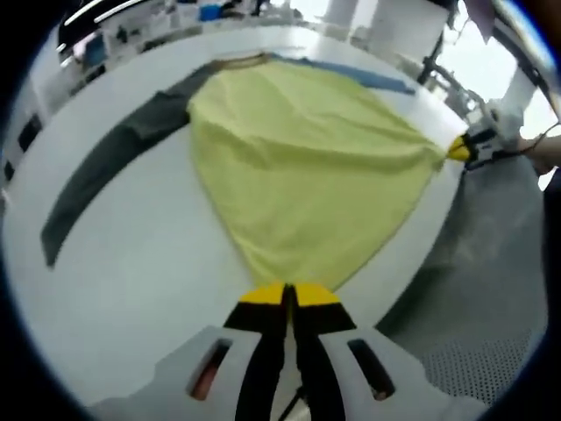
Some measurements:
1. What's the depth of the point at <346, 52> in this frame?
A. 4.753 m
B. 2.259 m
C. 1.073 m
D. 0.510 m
D
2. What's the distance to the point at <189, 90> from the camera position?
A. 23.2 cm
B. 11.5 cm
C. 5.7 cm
A
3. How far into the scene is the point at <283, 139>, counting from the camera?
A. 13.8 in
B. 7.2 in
B
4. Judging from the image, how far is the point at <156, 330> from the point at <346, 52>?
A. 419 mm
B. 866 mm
B
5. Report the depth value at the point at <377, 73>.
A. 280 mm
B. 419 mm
B
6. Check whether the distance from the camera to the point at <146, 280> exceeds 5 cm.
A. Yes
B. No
A
